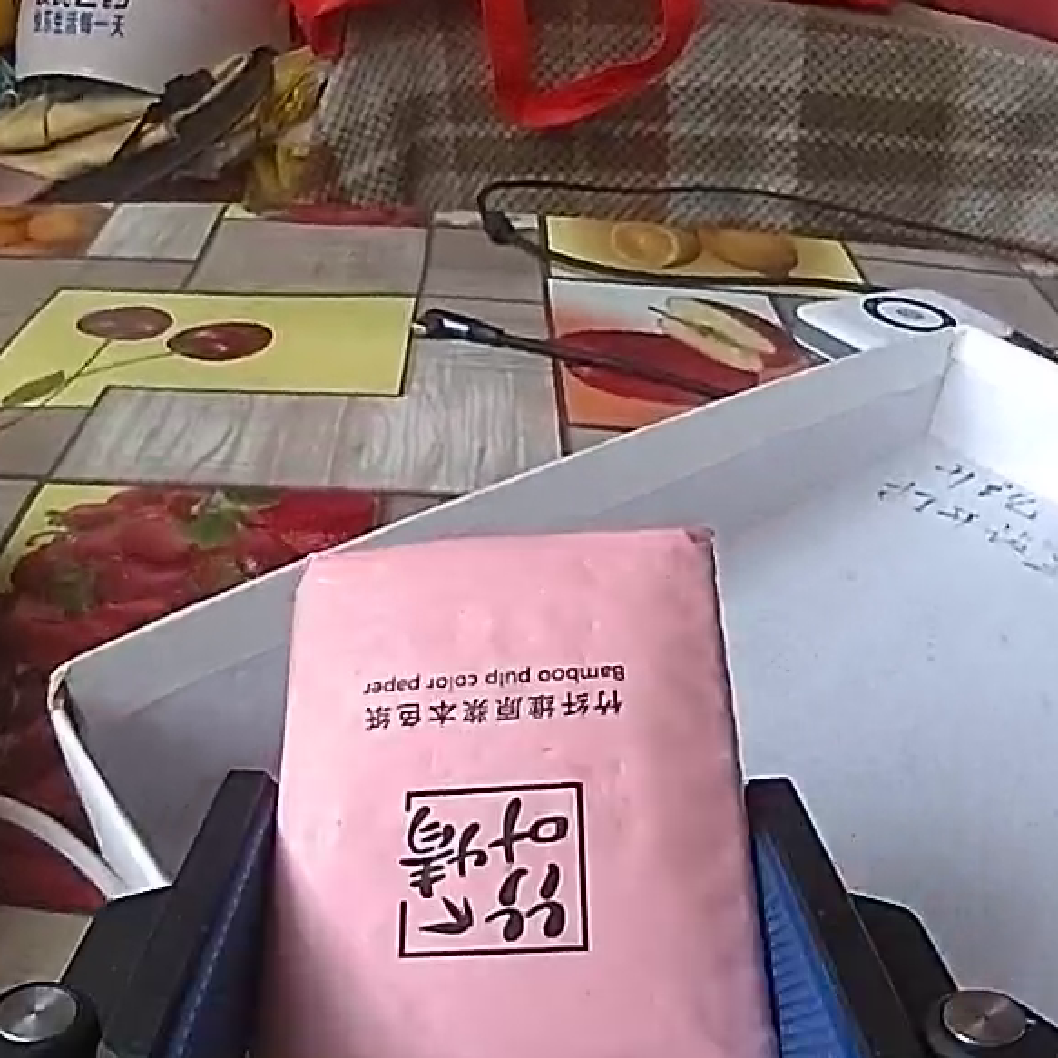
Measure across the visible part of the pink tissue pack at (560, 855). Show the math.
Physical span ~ 4.4 cm
Endpoints: (275, 872), (746, 844)
Span in the image = sqrt((746 - 275)**2 + (872 - 844)**2) = 472 px
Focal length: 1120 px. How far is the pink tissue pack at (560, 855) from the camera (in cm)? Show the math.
Distance = focal length * physical span / span in the image = 1120 * 4.4 / 472 = 10.4 cm
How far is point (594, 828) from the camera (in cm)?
10.0
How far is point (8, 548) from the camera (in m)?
0.283
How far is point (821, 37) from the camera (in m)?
0.612
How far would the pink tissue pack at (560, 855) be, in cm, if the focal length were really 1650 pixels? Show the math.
Distance = focal length * physical span / span in the image = 1650 * 4.4 / 472 = 15.4 cm
